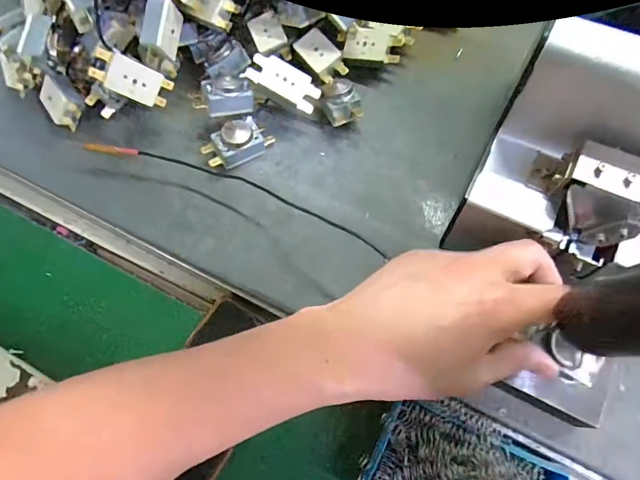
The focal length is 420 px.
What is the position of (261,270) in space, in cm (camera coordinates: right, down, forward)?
(-4.5, 2.3, 32.4)

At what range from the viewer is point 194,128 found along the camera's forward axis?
1.253 ft

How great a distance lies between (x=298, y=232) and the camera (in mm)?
327

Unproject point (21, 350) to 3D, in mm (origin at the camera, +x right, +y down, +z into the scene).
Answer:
(-251, 93, 354)

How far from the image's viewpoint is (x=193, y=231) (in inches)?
13.59

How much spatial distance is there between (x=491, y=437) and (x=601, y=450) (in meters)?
0.067

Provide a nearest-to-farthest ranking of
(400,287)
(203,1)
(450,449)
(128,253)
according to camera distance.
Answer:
(400,287) → (450,449) → (203,1) → (128,253)

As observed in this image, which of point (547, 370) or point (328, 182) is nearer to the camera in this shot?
point (547, 370)

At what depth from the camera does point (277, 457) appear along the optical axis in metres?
0.309

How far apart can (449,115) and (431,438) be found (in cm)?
25.9

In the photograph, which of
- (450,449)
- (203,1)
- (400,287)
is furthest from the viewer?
(203,1)

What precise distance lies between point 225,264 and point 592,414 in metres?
0.265

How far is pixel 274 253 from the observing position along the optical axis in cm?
32.6

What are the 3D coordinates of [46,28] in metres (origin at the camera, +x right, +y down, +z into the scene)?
(-0.215, -0.166, 0.332)

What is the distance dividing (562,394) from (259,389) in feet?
0.606

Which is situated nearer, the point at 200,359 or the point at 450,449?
the point at 200,359

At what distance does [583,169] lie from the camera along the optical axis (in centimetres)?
22.4

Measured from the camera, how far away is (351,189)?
0.348m

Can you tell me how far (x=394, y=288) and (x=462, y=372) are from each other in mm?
52

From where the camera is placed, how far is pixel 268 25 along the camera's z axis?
373 mm

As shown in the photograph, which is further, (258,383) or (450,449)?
(450,449)

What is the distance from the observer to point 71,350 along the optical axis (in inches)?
14.10

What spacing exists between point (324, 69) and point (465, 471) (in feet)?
1.060
